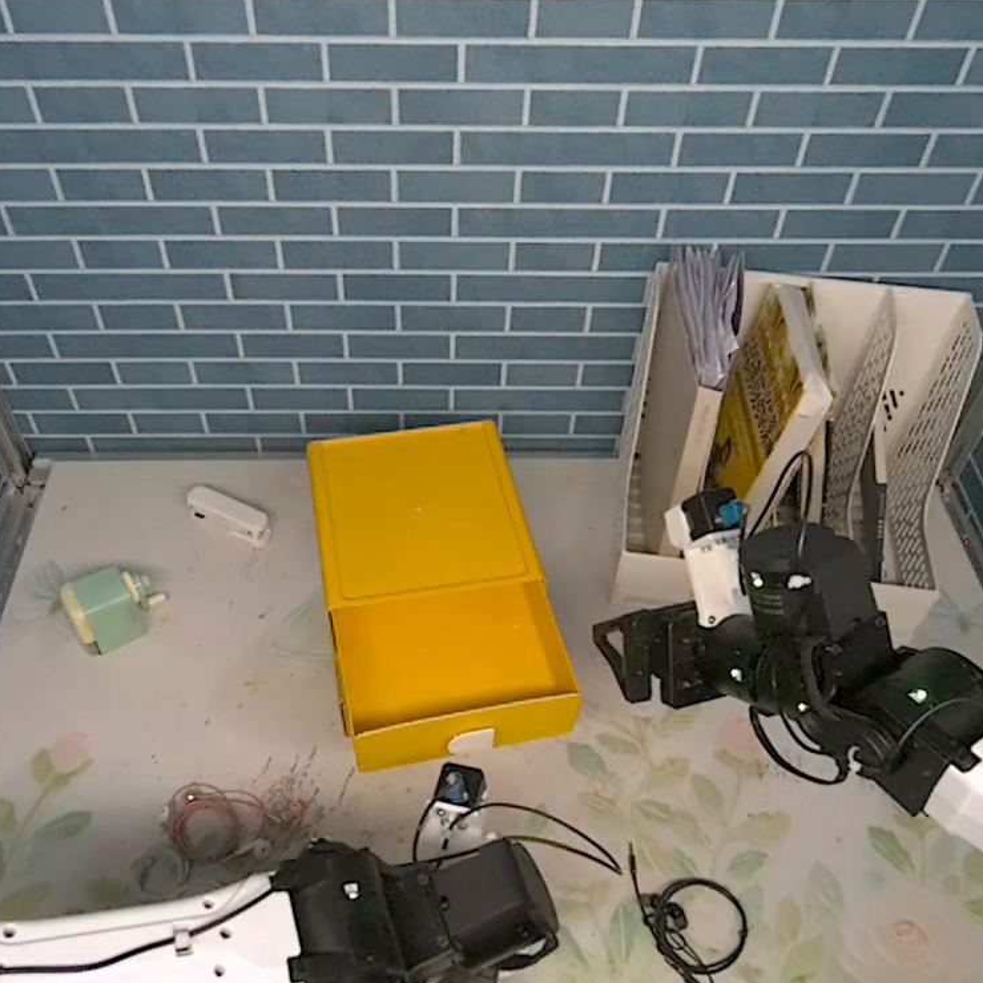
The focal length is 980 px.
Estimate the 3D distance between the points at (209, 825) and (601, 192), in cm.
73.5
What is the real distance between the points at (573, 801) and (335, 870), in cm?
45.2
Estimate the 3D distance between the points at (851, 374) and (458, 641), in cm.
57.5
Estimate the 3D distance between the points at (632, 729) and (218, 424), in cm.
63.7
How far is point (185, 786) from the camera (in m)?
0.953
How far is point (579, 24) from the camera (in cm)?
87.7
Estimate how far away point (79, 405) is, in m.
1.215
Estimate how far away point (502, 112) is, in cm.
92.8
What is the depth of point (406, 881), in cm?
57.9
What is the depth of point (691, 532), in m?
0.686
